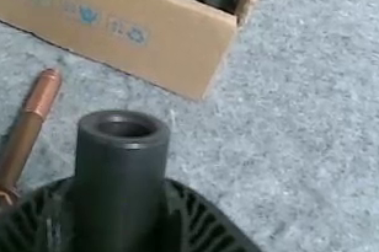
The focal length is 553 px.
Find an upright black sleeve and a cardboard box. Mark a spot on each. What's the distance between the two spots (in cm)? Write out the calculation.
Upright black sleeve: at (117, 186), depth ~ 11.0 cm
Cardboard box: at (70, 0), depth ~ 23.6 cm
Offset in the image plane ~ 6.3 cm
Depth offset = 23.6 - 11.0 = 12.6 cm
Distance = sqrt(offset in the image plane**2 + depth offset**2) = sqrt(6.3**2 + 12.6**2) = 14.1 cm
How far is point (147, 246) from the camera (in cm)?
11.8
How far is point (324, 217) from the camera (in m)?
0.229
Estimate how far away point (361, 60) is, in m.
0.297
